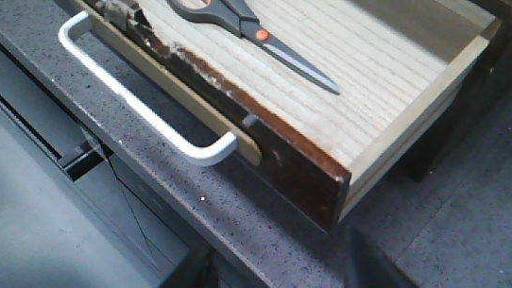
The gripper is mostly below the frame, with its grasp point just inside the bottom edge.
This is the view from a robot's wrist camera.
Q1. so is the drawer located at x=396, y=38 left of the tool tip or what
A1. No.

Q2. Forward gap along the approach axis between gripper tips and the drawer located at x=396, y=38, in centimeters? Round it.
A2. 29

